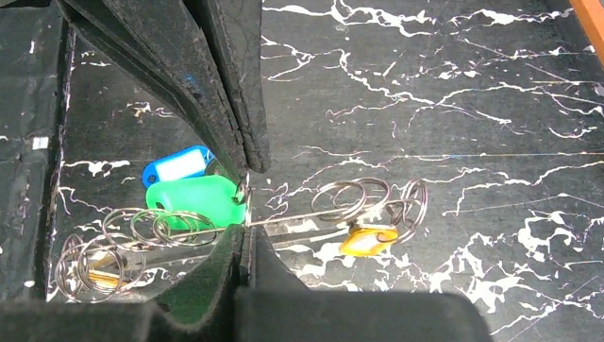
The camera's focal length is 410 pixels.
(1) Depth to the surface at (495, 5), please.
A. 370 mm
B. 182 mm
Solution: A
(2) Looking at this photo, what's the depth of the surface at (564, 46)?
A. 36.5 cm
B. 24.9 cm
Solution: A
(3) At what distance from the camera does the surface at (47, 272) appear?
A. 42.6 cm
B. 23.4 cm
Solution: B
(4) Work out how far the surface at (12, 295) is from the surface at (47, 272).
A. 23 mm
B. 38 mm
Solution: A
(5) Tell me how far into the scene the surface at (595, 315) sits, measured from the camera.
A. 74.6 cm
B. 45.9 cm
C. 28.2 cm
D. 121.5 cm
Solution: C
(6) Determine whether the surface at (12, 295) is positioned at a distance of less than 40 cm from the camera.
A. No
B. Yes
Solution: B
